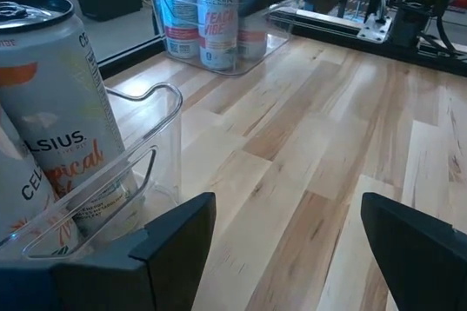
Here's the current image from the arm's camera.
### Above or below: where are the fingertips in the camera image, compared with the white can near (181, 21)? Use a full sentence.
The fingertips appear below the white can near (181, 21) in the camera image.

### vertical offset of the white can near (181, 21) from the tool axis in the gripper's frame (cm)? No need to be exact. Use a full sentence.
In the wrist view, the vertical jog that puts the tool tip in line with the white can near (181, 21) is 10 cm up.

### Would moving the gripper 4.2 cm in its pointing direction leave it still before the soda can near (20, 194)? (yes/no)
No

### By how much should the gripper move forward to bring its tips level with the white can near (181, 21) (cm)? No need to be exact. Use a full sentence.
The along-axis distance from the fingertips to the white can near (181, 21) works out to 35 cm.

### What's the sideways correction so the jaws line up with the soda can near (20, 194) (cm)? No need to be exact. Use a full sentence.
Taken left-right from the claw, the soda can near (20, 194) is located 13 cm left.

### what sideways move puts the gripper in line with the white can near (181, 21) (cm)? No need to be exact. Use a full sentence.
The left/right gap between the gripper fingers and the white can near (181, 21) measures 14 cm left.

